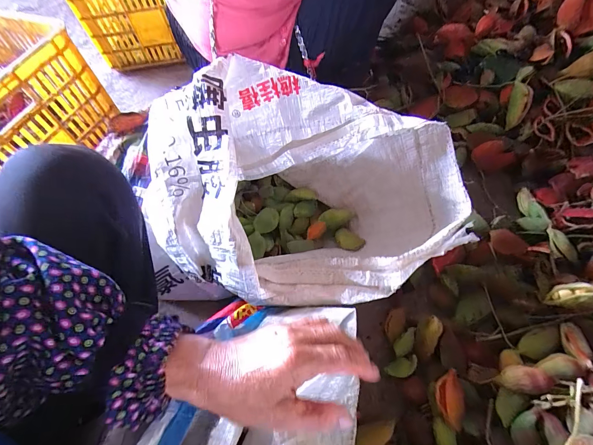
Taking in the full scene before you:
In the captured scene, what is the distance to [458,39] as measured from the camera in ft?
2.501

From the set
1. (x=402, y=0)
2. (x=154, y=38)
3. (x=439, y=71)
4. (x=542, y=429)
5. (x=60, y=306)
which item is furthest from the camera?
(x=154, y=38)

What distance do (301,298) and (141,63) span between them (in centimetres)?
116.5

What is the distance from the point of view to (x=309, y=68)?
61.5cm

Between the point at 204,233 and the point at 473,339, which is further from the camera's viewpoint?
the point at 473,339

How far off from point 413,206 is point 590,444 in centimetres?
34.9

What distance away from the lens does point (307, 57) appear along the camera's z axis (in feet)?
2.030

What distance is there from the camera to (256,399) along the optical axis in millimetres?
223

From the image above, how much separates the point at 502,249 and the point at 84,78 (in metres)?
0.962

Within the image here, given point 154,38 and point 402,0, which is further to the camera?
point 154,38

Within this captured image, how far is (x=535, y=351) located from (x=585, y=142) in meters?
0.485

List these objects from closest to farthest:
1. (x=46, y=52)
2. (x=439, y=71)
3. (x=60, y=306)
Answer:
(x=60, y=306)
(x=46, y=52)
(x=439, y=71)

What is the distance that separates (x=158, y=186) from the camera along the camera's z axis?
584mm

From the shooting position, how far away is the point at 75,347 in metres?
0.218

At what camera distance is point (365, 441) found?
44.8cm

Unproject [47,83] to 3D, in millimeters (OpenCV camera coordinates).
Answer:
(-519, -289, 638)

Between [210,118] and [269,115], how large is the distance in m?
0.122

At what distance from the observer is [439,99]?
714 mm

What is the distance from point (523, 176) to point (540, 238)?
0.166 meters

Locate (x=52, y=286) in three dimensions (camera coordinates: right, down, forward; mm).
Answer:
(-178, 47, 223)

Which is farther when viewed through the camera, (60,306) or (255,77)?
(255,77)

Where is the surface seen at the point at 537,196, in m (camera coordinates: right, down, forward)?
(0.508, -0.055, 0.645)

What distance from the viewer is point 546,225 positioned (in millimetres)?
583
